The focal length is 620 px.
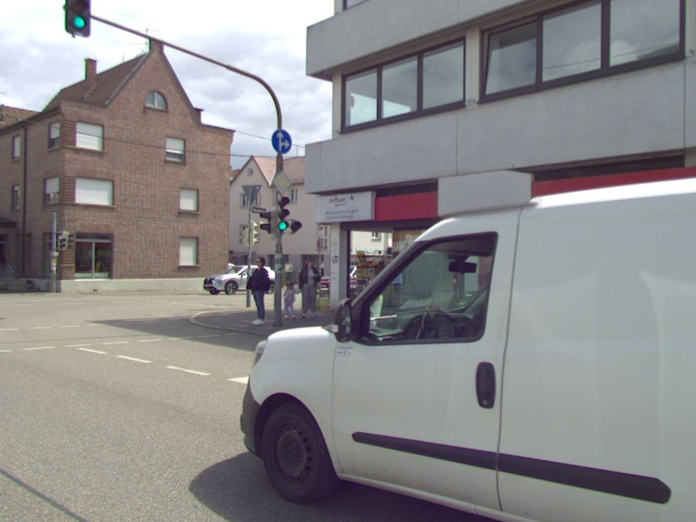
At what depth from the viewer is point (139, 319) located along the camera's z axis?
1856cm

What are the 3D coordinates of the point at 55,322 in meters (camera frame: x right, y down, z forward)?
(-8.06, 1.63, 17.31)

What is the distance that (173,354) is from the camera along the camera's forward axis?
10638 millimetres

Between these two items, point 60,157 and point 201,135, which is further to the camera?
point 201,135

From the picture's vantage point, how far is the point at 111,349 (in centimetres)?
1117

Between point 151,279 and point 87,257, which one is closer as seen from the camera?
point 151,279

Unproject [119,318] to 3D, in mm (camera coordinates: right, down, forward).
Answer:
(-6899, 1657, 18765)

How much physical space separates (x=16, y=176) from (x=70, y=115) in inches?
286

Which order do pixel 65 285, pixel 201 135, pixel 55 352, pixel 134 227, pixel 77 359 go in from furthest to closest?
pixel 201 135
pixel 134 227
pixel 65 285
pixel 55 352
pixel 77 359

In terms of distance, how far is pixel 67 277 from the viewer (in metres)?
33.4

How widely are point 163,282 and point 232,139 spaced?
10.3 meters

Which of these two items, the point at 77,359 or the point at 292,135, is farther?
the point at 292,135

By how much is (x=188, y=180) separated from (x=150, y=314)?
19.4 meters

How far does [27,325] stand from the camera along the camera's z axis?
16265 millimetres

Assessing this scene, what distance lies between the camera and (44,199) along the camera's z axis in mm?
35149

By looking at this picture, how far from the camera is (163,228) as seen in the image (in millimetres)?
37365

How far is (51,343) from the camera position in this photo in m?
12.1

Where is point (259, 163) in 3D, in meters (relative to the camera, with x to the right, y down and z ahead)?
(-7.63, -7.93, 52.17)

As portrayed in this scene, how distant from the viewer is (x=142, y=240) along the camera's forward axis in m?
36.4

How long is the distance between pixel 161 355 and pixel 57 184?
27.2m

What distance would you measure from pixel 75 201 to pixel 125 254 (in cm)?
387

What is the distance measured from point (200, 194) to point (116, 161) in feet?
18.5

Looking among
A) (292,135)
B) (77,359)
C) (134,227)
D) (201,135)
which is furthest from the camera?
(201,135)
